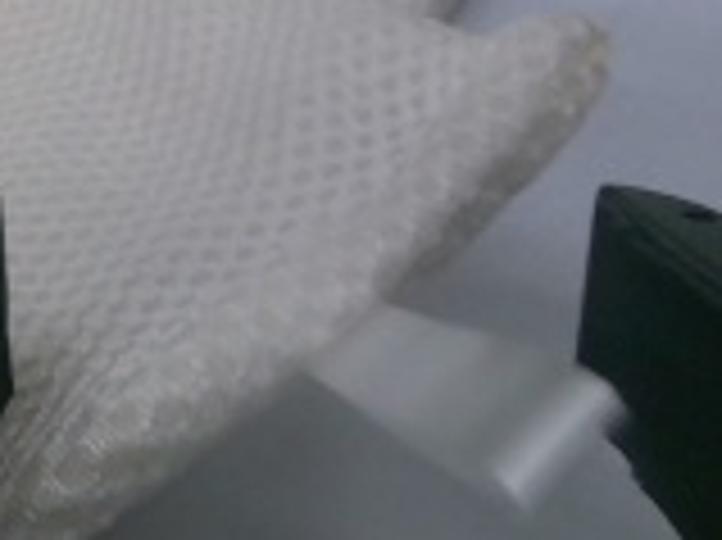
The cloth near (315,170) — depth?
12.8cm.
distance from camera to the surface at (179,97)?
15.8cm.
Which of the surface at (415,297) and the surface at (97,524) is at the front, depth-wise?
The surface at (97,524).
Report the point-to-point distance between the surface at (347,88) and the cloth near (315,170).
1.5cm.
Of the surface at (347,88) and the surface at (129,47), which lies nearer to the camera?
The surface at (347,88).
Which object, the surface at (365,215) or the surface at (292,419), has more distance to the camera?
The surface at (292,419).
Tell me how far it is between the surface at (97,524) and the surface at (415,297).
6.6cm.
